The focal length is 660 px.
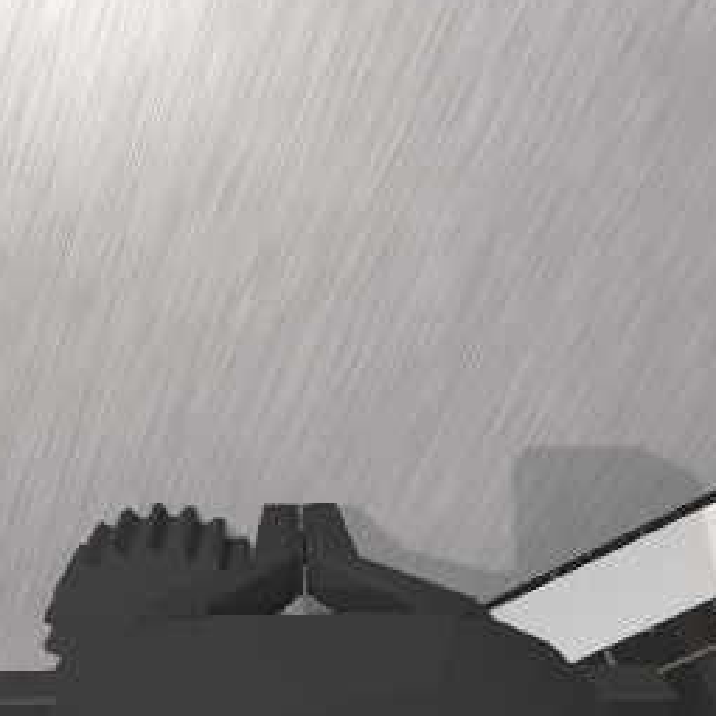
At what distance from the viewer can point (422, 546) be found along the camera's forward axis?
157 millimetres

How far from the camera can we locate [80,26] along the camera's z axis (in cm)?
11.9

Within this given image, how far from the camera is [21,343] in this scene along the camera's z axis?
13.3cm

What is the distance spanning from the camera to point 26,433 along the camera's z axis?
138 mm

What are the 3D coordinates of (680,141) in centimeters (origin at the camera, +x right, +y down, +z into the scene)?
(5.9, -4.1, 13.9)

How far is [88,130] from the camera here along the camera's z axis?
0.124 metres

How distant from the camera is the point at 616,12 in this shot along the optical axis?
0.131 meters

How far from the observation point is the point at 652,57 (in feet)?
0.440

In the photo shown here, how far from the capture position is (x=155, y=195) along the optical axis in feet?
0.422

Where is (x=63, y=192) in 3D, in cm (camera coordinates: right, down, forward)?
(-6.0, -3.3, 12.6)

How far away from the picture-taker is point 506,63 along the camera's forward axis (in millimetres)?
131

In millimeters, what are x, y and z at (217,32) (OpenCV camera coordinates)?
(-27, -61, 123)
